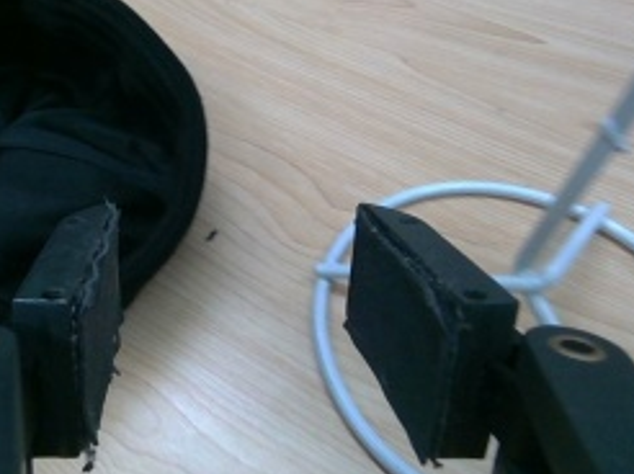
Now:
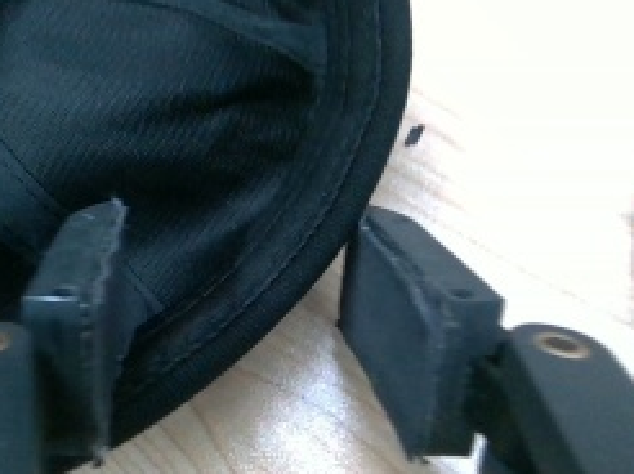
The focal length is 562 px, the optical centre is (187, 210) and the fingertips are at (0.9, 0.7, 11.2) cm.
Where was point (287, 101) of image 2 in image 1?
[150, 216]
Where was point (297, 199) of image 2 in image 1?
[152, 266]
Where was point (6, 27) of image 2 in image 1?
out of view
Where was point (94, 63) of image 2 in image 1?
[37, 187]
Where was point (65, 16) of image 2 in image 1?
[24, 162]
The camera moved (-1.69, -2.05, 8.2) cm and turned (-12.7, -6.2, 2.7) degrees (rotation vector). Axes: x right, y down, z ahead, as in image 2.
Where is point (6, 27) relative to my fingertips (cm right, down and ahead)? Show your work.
In image 1: out of view, so can't triangulate
Depth by eye ≈ 10.8 cm
Right of the camera = (x - centre x) × depth / focal length = (6 - 187) × 10.8 / 562 = -3.5 cm
Down from the camera = (y - centre y) × depth / focal length = (27 - 210) × 10.8 / 562 = -3.5 cm
From the fingertips = (right, down, depth) - fingertips = (-3.5, -3.5, 10.8) - (0.9, 0.7, 11.2) = (-4.4, -4.2, -0.4) cm
Between the fingers? no
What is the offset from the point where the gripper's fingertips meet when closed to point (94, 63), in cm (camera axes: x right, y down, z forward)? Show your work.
In image 1: (37, 187)
Lens distortion: small, but the point shifts too little to triangulate reliably
Depth by eye ≈ 10.1 cm
Right of the camera = (x - centre x) × depth / focal length = (94 - 187) × 10.1 / 562 = -1.7 cm
Down from the camera = (y - centre y) × depth / focal length = (63 - 210) × 10.1 / 562 = -2.6 cm
From the fingertips = (right, down, depth) - fingertips = (-1.7, -2.6, 10.1) - (0.9, 0.7, 11.2) = (-2.6, -3.3, -1.1) cm
Between the fingers? no
